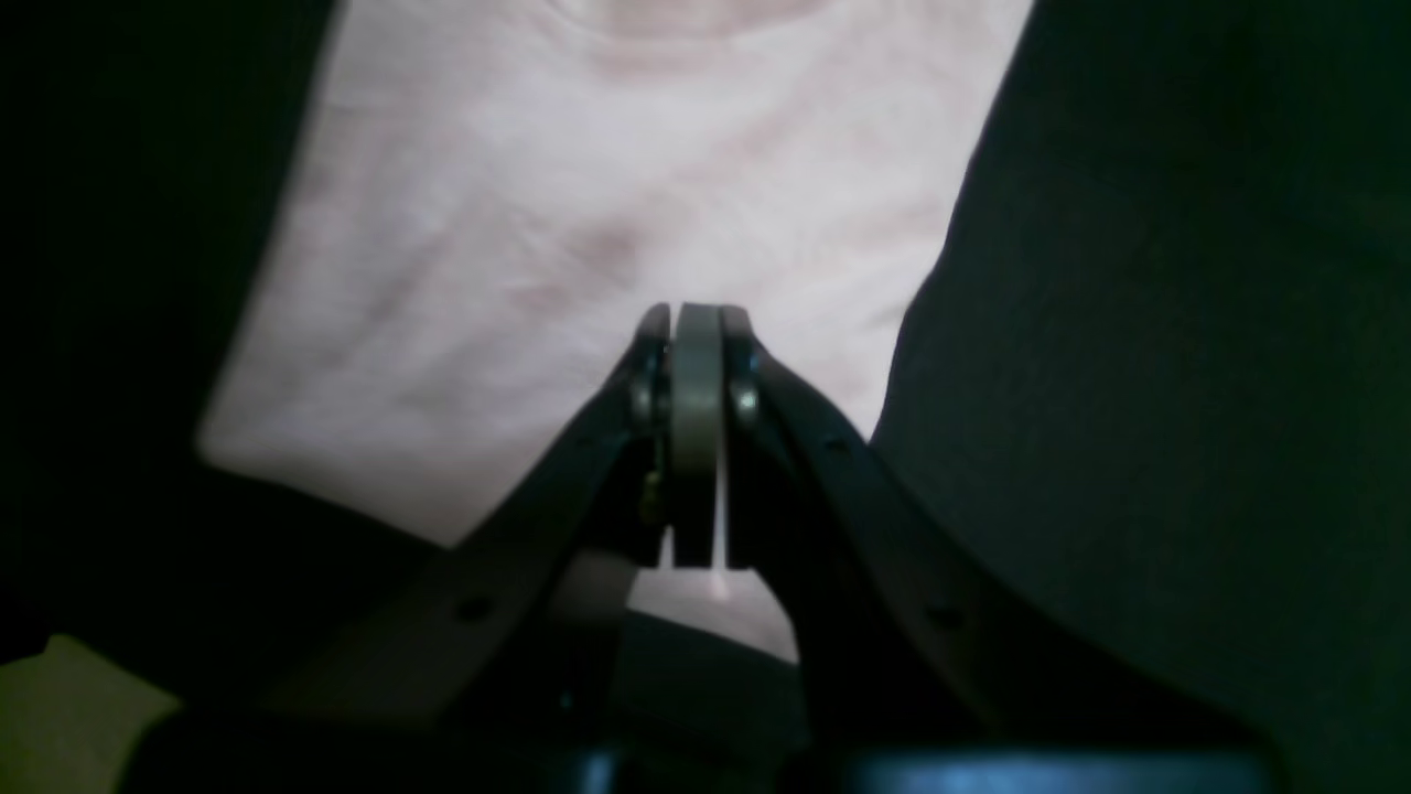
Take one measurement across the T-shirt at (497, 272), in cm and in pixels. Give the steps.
True span ≈ 21.8 cm
Edge pixels: (262, 272), (926, 272)
Span in pixels = 926 − 262 = 664 px
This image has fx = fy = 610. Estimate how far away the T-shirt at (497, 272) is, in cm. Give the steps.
Depth = focal length × true span / span in pixels = 610 × 21.8 / 664 = 20.0 cm
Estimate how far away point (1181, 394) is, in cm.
18.3
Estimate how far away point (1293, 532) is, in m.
0.179
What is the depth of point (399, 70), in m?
0.204
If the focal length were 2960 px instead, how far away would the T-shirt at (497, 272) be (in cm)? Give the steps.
Depth = focal length × true span / span in pixels = 2960 × 21.8 / 664 = 97.2 cm
